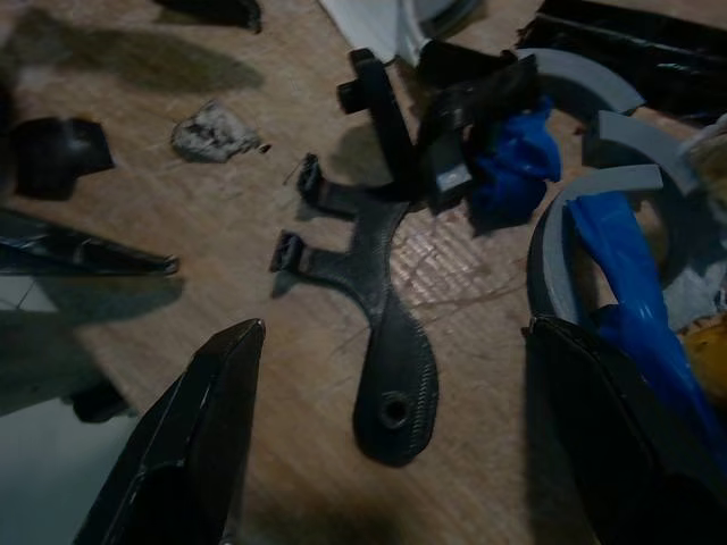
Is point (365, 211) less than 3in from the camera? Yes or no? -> No.
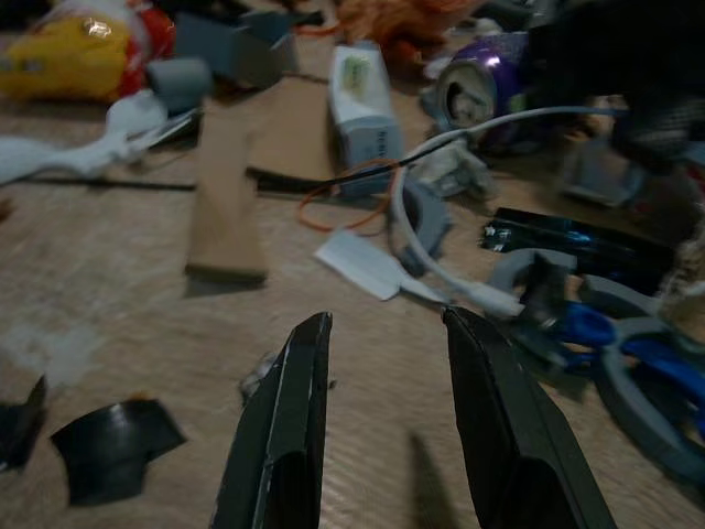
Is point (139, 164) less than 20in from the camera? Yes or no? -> Yes.
